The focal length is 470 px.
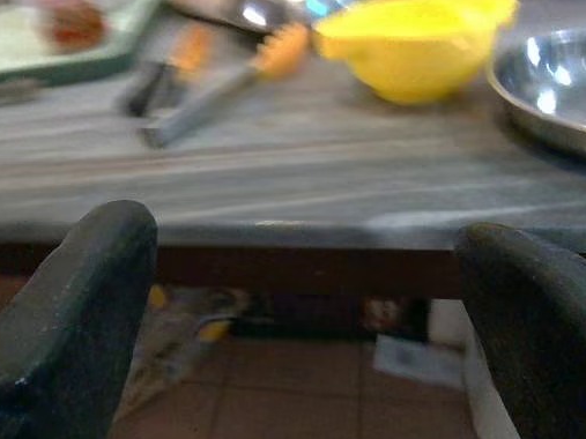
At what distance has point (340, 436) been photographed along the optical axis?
86.0 cm

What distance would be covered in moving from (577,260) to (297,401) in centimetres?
90.5

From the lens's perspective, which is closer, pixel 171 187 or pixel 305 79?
pixel 171 187

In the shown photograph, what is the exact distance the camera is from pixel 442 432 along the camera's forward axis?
85.3cm

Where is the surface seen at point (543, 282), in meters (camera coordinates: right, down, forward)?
(0.039, 0.010, 0.074)

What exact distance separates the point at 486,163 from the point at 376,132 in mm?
70

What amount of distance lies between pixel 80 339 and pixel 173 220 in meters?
0.188

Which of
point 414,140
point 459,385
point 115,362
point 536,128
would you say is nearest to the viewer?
point 115,362

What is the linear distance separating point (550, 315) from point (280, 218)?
0.175 m

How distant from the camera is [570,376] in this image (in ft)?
0.220

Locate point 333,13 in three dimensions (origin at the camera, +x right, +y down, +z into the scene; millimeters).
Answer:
(36, -184, 408)

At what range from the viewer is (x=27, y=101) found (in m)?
0.399

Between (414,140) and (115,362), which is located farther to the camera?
(414,140)

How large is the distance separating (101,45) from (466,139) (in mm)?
350

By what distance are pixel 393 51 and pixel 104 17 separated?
304mm

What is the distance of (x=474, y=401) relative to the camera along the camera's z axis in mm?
844

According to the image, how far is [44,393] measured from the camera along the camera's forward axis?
0.056 metres

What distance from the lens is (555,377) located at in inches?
2.77

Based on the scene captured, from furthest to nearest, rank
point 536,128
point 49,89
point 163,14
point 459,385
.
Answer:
point 459,385 → point 163,14 → point 49,89 → point 536,128

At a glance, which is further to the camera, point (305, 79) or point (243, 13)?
point (243, 13)

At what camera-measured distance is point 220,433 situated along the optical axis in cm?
88.0

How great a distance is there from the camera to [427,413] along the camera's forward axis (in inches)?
34.60

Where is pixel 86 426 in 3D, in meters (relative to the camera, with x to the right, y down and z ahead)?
(-0.030, 0.030, 0.067)
